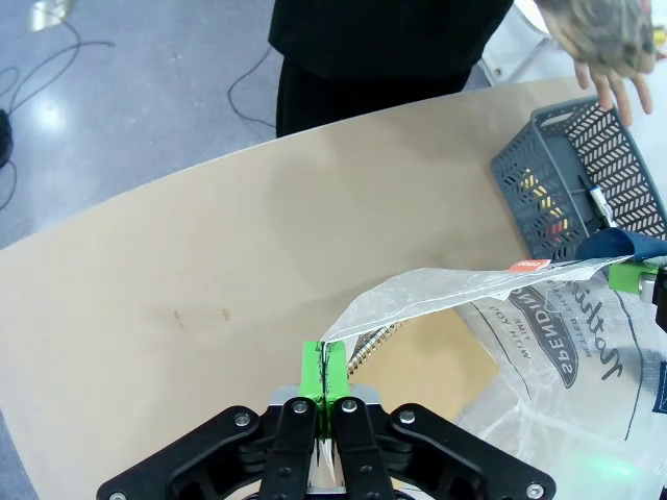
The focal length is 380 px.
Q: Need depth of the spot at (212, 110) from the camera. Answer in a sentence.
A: Relative to the camera, the spot at (212, 110) sits at a depth of 145.0 cm.
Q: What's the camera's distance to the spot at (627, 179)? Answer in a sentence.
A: Along the camera's viewing axis, the spot at (627, 179) is 37.9 cm out.
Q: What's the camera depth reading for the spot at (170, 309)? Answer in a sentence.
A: The distance between the lens and the spot at (170, 309) is 40.5 cm.
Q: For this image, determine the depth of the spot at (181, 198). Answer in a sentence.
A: The distance from the camera to the spot at (181, 198) comes out to 41.6 cm.
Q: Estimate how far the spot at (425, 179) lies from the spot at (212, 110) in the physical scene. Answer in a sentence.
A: Measured in 3D, the distance from the spot at (212, 110) to the spot at (425, 179) is 130.8 cm.
